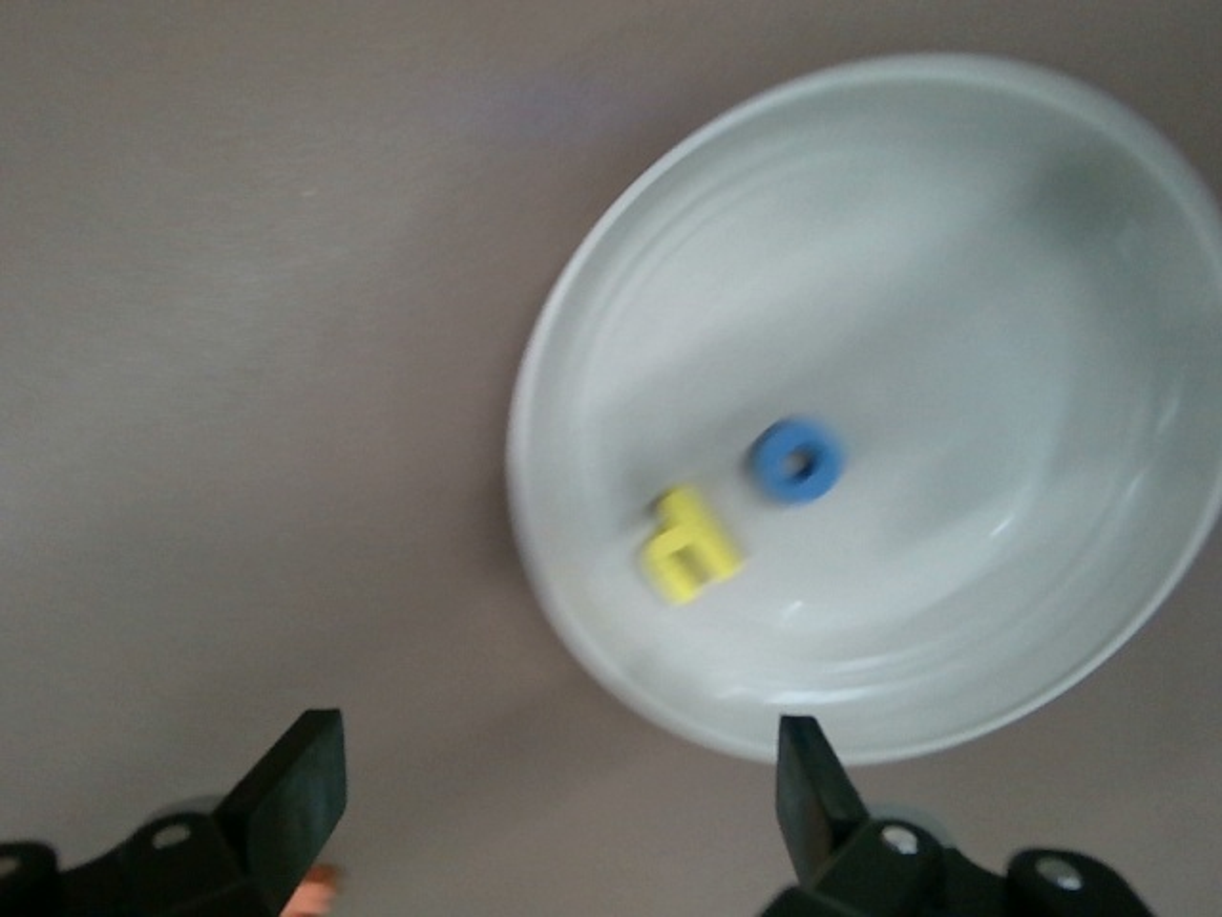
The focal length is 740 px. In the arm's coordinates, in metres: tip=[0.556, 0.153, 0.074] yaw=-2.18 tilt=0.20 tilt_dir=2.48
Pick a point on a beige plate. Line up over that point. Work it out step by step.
Beige plate: pixel (955, 230)
Going straight down, the gripper lands at: (578, 610)
Offset right in the picture: about 0.103 m
Offset up in the picture: about 0.104 m
Picture right, in the arm's axes = (cos(yaw), sin(yaw)) = (cos(-2.18), sin(-2.18)) = (-0.572, -0.820)
Picture up, in the arm's axes = (-sin(yaw), cos(yaw)) = (0.820, -0.572)
Move = offset right * picture right + offset up * picture up = 0.103 * (-0.572, -0.820) + 0.104 * (0.820, -0.572) = (0.026, -0.144) m
New position = tip + move = (0.556, 0.153) + (0.026, -0.144) = (0.582, 0.009) m
Length of the move = sqrt(0.026^2 + (-0.144)^2) = 0.146 m
Lined up before moving (within 0.02 m)? 0.146 >= 0.02, so no
